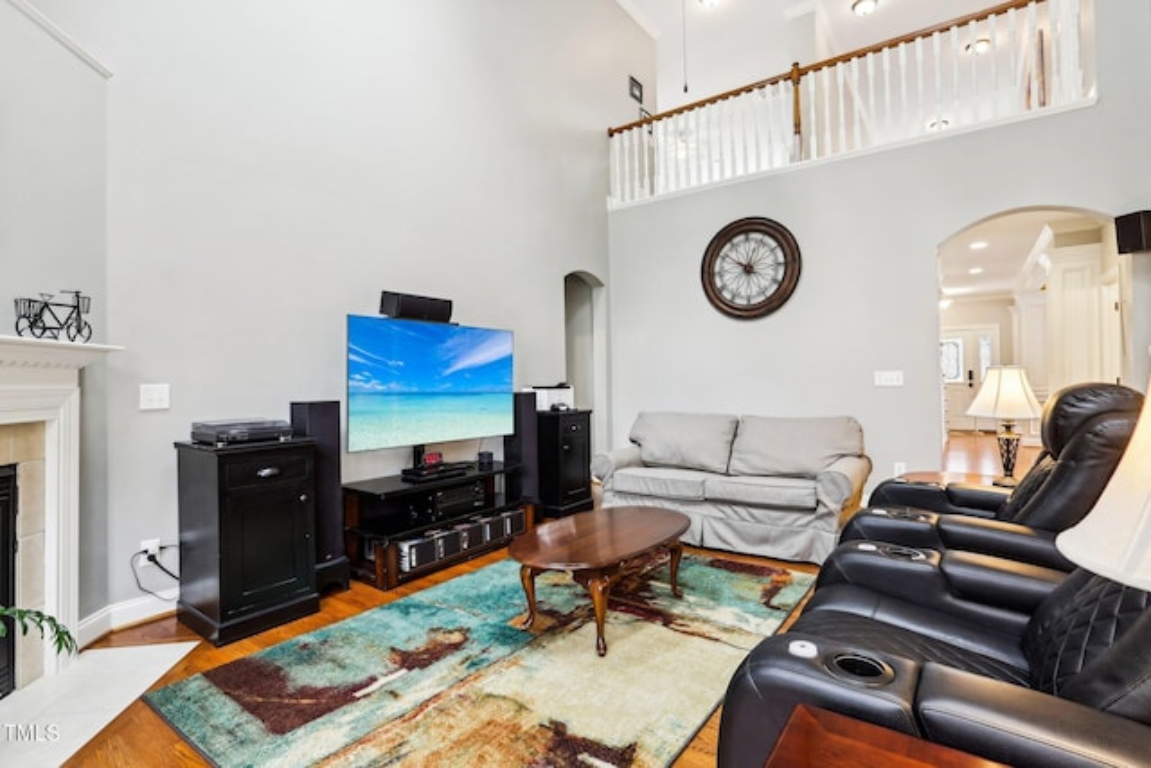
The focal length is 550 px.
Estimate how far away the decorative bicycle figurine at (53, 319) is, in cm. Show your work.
Endpoints: (14, 313), (90, 313)
Actual span ≈ 32.3 cm
Span in pixels = 90 − 14 = 76 px
Depth = focal length × actual span ÷ span in pixels = 550 × 32.3 ÷ 76 = 233.8 cm
